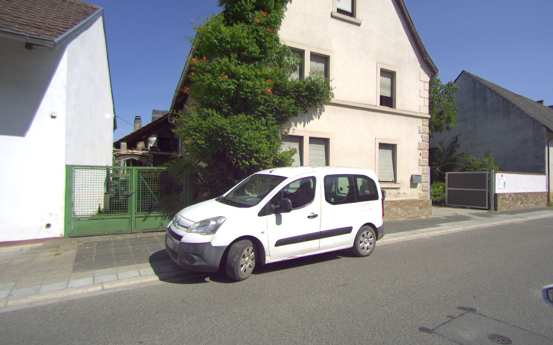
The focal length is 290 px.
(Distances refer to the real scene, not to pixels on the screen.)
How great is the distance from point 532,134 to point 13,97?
24907 mm

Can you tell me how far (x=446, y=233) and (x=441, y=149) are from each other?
57.5ft

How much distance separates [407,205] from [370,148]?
2721 mm

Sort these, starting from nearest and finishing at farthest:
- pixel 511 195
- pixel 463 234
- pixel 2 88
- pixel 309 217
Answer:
pixel 309 217 → pixel 2 88 → pixel 463 234 → pixel 511 195

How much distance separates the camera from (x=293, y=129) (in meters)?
8.87

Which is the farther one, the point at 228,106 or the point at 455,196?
the point at 455,196

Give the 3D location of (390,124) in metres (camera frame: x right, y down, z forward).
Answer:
(4.25, -1.72, 10.64)

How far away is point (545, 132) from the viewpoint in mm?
17979

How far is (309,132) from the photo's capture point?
9135 mm

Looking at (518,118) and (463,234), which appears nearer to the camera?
(463,234)

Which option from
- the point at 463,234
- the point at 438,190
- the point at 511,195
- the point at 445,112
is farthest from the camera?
the point at 445,112

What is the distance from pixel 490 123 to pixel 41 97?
24715 mm

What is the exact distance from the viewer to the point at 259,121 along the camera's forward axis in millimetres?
7965

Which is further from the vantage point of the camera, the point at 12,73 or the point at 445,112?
the point at 445,112

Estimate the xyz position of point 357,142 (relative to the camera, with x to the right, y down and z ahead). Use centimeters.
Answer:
(284, -102, 995)

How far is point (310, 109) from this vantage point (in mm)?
9215

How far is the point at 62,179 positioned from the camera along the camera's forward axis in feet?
21.0

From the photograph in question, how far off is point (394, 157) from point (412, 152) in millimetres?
929

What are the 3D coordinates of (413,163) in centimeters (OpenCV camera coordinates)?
(539, -33, 1115)

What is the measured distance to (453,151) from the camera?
2248cm

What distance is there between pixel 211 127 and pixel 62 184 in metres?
3.52

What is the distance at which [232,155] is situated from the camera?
713 centimetres

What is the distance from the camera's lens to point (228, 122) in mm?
6934
